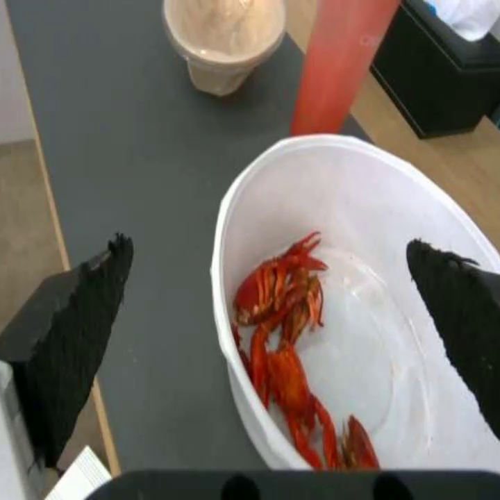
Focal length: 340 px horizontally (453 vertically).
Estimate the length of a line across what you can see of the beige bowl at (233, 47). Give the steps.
Actual span: about 11.9 cm
Edges: (175, 47), (276, 47)
Span in pixels = 276 - 175 = 101 px
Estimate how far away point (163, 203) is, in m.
0.343
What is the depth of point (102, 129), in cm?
37.1
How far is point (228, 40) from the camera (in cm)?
49.1
